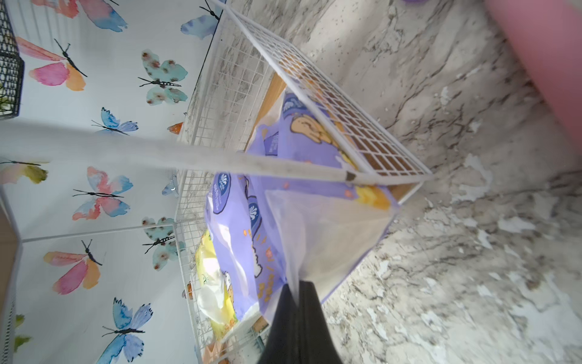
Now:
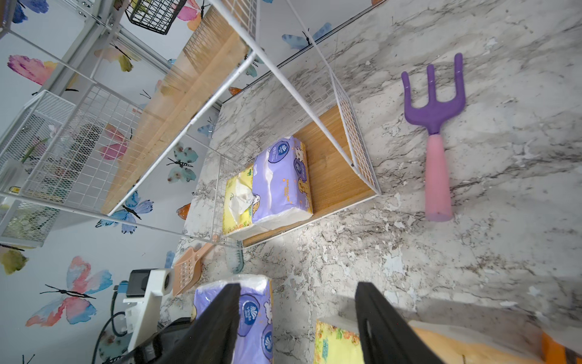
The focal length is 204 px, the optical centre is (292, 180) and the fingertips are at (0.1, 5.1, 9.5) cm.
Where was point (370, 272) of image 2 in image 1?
[497, 353]
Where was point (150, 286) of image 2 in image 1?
out of view
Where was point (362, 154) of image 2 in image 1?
[356, 119]
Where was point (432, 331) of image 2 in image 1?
out of view
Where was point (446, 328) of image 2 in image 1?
out of view
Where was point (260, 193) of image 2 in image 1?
[228, 268]
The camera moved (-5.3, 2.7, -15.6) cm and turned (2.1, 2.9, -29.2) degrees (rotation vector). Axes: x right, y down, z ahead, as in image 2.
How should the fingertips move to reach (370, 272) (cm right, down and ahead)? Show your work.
Match in image 1: (497, 353)
Lens distortion: small
Without the rotation = (497, 353) rotated by (-2.1, -2.9, 29.2) degrees = (375, 436)
Disparity in y = 436 − 272 = 164 px
Pixels from centre = 436 − 180 = 256 px
Depth = (focal length × move down − pixels from centre × move ahead) ÷ disparity = (204 × 2.7 − 256 × (-15.6)) ÷ 164 = (550.8 − (-3993.6)) ÷ 164 = 4544.4 ÷ 164 = 27.7 cm
Right of the camera ≈ 10.6 cm
Down from the camera ≈ 11.6 cm
Offset = (right, down, depth) − fingertips = (10.6, 11.6, 27.7) − (0.1, 5.1, 9.5) = (10.5, 6.5, 18.2) cm
Would the fingertips close on that exact spot? no
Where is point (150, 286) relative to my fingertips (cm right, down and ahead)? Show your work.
Match in image 1: out of view, so can't triangulate
Depth ≈ 25.1 cm
Right of the camera ≈ -17.6 cm
Down from the camera ≈ 12.1 cm
Offset = (right, down, depth) − fingertips = (-17.6, 12.1, 25.1) − (0.1, 5.1, 9.5) = (-17.7, 7.0, 15.6) cm
Would the fingertips close on that exact spot? no
